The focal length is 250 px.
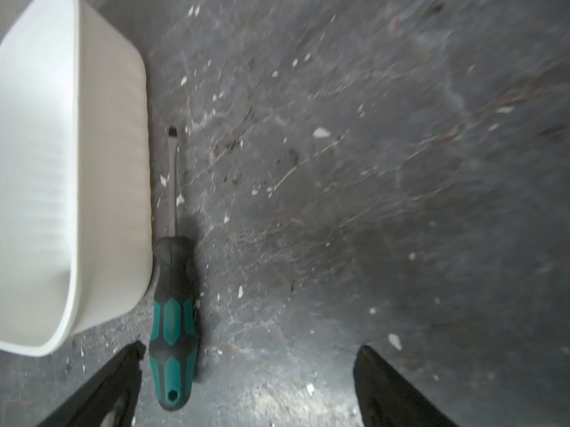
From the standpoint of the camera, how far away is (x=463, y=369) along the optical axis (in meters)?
0.115

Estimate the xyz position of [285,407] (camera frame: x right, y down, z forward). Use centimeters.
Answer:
(0.0, 10.3, 14.1)

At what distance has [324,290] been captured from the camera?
0.454 ft

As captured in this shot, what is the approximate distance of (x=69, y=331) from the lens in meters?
0.123

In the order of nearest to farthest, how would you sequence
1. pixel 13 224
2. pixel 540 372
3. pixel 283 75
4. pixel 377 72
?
pixel 540 372 → pixel 377 72 → pixel 283 75 → pixel 13 224

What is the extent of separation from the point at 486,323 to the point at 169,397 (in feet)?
0.547

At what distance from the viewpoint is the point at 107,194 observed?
145 mm

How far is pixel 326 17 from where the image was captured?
0.151 m

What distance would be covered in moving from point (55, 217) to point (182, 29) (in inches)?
8.53

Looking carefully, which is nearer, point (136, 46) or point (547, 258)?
point (547, 258)

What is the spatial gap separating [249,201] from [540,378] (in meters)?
0.147

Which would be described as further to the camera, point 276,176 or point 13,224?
point 13,224

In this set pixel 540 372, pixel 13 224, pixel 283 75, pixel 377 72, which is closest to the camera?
pixel 540 372

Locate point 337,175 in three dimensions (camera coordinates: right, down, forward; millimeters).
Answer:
(28, -20, 141)

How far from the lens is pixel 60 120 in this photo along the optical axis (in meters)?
0.242

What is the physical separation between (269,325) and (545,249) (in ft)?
0.417

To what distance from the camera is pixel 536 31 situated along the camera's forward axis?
11.6cm

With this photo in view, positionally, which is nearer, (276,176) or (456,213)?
(456,213)

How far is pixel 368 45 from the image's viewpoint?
5.55 inches

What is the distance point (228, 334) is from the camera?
15.8 centimetres

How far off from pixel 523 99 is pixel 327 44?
9.4 cm

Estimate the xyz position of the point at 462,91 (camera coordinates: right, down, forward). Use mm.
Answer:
(80, -52, 124)

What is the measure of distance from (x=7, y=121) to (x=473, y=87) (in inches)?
14.22
